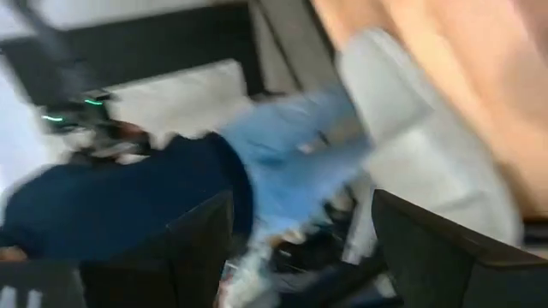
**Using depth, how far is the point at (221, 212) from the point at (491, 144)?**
approx. 26 cm

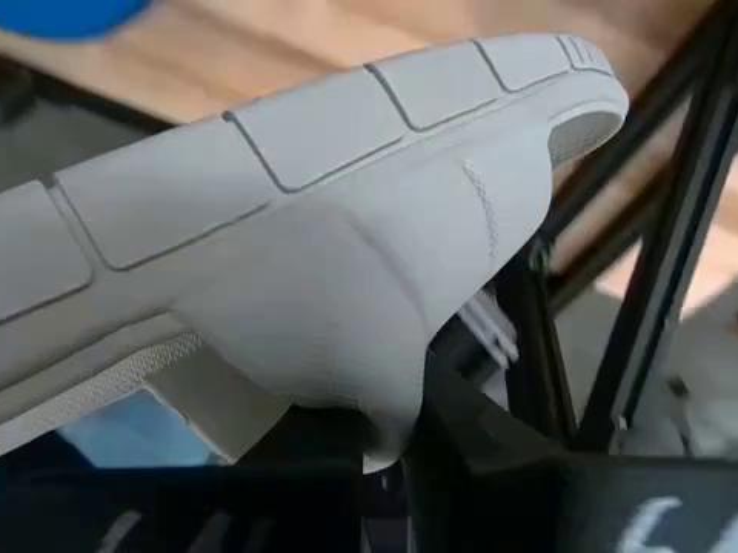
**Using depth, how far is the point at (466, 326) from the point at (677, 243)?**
approx. 16 cm

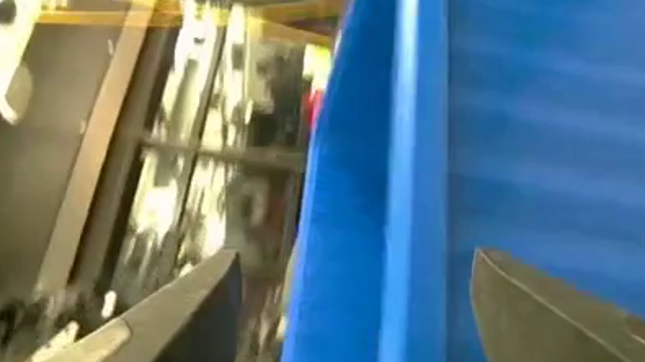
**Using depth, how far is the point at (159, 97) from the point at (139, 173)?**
approx. 67 cm

